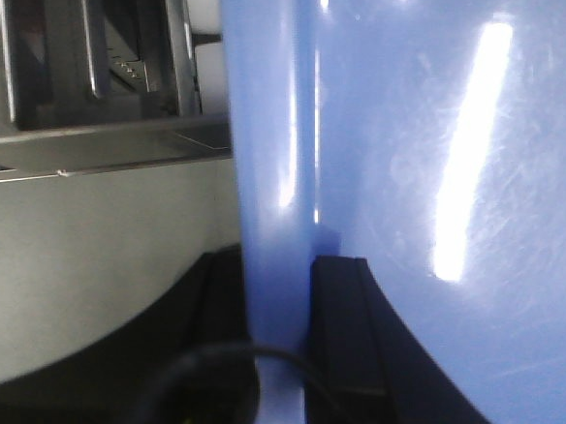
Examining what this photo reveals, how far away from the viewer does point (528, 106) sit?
0.122 meters

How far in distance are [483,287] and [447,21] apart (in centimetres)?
7.3

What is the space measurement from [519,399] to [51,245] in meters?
0.995

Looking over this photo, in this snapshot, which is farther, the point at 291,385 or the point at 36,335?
the point at 36,335

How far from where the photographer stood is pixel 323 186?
0.129 metres

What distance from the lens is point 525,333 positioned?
0.474ft

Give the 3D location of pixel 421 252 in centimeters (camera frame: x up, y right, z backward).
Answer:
(-1.1, 3.8, -13.4)

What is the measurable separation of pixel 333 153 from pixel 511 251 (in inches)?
2.22

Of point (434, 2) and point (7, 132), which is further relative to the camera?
point (7, 132)

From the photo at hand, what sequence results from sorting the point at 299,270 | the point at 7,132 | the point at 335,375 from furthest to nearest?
the point at 7,132 > the point at 299,270 > the point at 335,375

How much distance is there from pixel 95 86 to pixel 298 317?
0.557 ft

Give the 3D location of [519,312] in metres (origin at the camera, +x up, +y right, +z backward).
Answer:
(-0.029, 0.068, -0.141)

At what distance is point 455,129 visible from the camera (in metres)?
0.124

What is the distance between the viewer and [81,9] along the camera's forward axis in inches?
8.39

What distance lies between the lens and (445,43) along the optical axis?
0.387 feet

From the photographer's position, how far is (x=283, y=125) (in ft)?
0.303

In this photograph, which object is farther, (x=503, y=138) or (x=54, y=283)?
(x=54, y=283)

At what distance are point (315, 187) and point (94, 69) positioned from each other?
14.4cm

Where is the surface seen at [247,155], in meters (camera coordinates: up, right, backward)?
(0.011, -0.007, -0.093)

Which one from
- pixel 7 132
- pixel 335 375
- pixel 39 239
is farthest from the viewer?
pixel 39 239

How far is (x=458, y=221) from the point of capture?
0.132 metres

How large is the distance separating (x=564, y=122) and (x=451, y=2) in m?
0.043

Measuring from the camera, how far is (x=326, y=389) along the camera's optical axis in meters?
0.072
